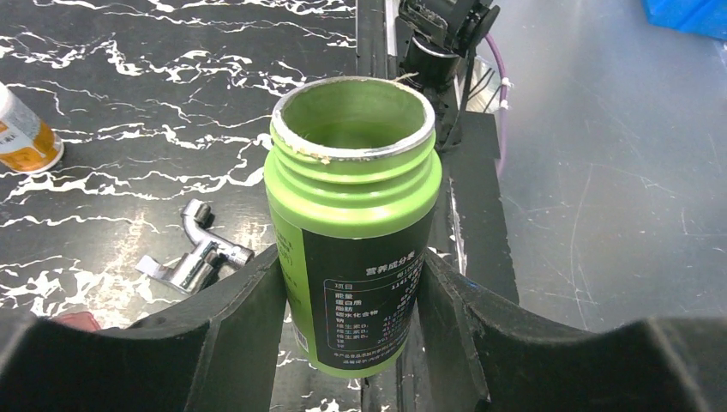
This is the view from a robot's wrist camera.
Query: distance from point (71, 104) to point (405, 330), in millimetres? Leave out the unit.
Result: 440
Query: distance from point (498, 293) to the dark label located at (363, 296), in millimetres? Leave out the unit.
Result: 292
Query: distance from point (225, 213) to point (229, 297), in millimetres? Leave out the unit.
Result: 287
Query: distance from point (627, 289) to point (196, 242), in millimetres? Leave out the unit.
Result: 425
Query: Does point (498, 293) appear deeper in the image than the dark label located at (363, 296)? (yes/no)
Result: Yes.
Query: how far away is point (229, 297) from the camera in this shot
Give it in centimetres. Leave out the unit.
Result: 9.1
